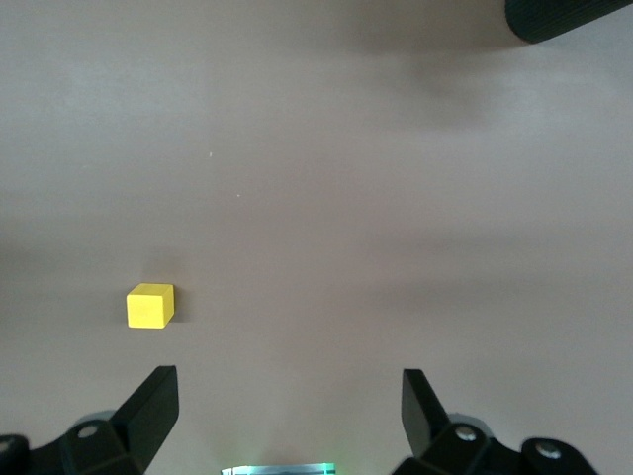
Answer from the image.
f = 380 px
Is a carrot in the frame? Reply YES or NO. NO
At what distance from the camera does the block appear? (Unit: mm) approximately 528 mm
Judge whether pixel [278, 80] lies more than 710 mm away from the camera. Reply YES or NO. NO
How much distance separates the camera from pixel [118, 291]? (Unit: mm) approximately 568 mm
